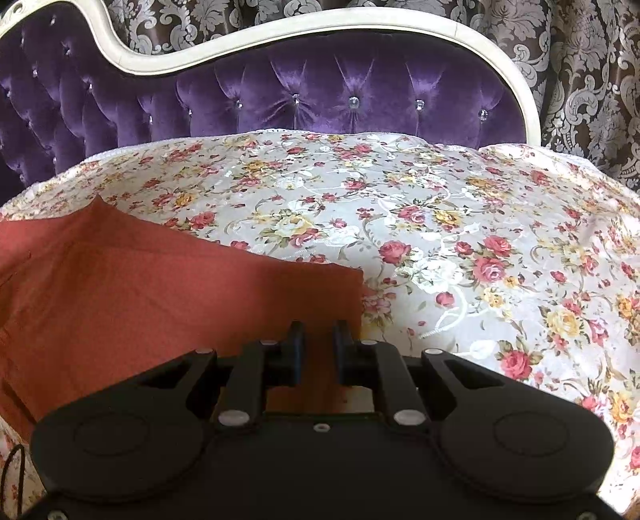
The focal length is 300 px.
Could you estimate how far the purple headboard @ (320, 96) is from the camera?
15.8 in
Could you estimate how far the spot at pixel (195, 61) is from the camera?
16.2 in
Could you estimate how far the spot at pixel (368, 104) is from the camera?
15.6 in
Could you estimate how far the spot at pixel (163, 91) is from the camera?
17.1 in
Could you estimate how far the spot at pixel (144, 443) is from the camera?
1.7 in
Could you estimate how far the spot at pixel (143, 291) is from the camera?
7.2 in
